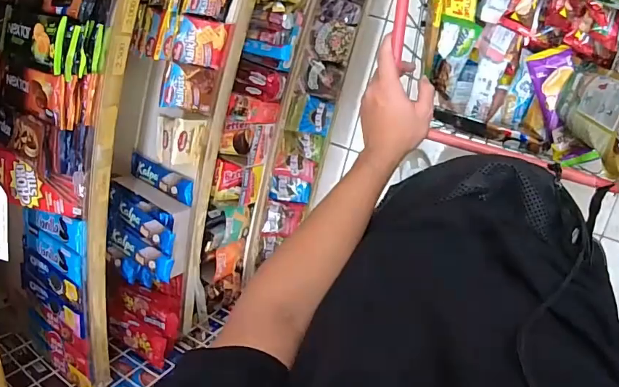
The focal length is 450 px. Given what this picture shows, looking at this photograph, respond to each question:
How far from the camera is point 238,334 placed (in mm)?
320

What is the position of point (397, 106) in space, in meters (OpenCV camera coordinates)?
(0.096, -0.096, 0.481)

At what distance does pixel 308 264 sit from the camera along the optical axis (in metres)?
0.388

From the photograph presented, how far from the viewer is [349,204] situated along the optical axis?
1.431 feet

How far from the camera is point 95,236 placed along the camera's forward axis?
0.590 metres

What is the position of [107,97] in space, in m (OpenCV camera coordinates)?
(-0.262, -0.114, 0.523)

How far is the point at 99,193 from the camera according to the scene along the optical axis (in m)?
0.570

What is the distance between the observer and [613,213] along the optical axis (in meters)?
1.032

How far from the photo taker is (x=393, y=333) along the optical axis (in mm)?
277

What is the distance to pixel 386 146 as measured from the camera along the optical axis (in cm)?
48.0

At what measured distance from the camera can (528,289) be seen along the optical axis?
30.7 cm

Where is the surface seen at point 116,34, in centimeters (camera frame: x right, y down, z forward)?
(-25.0, -18.8, 50.0)

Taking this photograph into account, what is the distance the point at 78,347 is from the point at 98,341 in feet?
0.174
